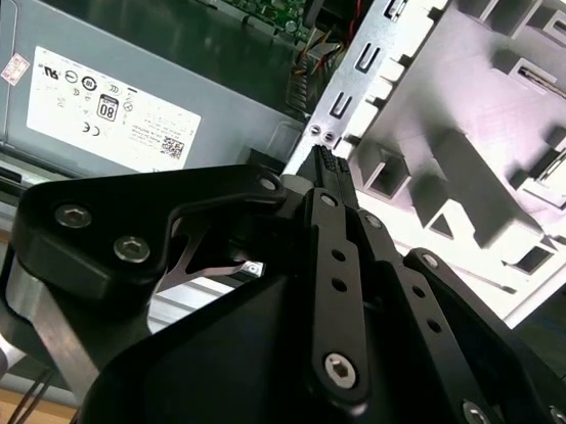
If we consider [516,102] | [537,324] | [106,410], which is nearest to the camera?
[106,410]

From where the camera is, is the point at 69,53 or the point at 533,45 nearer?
the point at 69,53

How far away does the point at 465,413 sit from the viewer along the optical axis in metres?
0.064

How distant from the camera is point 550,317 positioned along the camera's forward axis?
1645 millimetres

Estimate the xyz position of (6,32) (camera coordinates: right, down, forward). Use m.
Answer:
(-0.120, -0.078, 0.175)

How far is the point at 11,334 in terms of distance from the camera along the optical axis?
0.086 meters

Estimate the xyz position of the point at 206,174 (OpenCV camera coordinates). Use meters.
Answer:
(-0.020, -0.010, 0.106)

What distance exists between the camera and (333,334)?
7.0 cm

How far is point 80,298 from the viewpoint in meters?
0.074

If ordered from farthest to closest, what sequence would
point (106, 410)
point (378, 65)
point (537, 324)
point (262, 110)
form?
1. point (537, 324)
2. point (262, 110)
3. point (378, 65)
4. point (106, 410)

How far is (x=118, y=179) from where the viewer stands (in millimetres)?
90

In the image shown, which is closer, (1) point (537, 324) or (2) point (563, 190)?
(2) point (563, 190)

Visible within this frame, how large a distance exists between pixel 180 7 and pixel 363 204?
9.40 inches

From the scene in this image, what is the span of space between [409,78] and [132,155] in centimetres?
23.0

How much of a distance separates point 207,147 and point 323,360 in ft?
0.501

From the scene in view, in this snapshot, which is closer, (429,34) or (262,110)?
(262,110)

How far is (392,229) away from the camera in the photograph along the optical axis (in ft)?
1.360

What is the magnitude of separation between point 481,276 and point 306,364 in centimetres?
44.0

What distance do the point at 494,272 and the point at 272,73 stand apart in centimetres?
34.9

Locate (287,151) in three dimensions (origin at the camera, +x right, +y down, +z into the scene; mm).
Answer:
(2, -30, 197)

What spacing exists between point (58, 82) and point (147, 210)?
0.139m

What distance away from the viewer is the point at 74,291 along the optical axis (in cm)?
7.3

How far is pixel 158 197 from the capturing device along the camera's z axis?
0.298 feet
